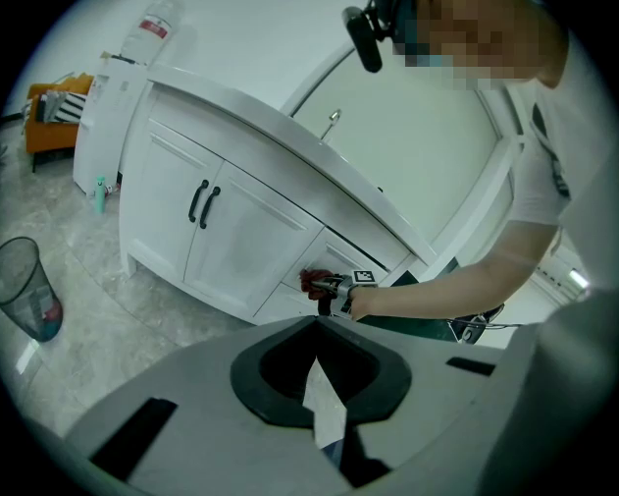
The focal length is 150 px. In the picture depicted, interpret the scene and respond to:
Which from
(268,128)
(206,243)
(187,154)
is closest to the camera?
(268,128)

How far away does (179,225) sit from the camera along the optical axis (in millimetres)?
336

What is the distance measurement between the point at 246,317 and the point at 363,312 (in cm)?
43.3

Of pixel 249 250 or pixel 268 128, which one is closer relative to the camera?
pixel 268 128

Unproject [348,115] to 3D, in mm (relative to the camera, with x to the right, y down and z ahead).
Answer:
(233, -793, 690)

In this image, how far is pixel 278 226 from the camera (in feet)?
1.175

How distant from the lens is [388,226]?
334mm

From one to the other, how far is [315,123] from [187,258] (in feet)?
3.039

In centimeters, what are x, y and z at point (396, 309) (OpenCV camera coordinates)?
(18.7, 13.4, 27.8)

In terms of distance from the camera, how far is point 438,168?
82.3 cm

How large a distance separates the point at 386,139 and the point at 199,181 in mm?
1031

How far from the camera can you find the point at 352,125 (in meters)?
0.717

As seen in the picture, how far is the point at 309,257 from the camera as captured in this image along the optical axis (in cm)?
40.7

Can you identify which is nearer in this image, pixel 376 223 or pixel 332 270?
pixel 376 223

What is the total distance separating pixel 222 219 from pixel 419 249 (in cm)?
53.9

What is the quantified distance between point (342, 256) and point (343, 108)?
0.900 m

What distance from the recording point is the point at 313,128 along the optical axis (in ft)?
2.377

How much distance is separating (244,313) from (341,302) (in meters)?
0.373

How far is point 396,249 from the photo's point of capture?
0.407 metres

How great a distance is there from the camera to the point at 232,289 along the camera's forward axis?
0.445 meters

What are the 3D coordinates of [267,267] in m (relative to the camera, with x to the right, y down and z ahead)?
(-0.120, 0.056, 0.413)

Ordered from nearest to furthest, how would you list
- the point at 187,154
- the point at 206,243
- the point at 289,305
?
the point at 187,154, the point at 206,243, the point at 289,305

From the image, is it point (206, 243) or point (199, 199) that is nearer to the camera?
point (199, 199)
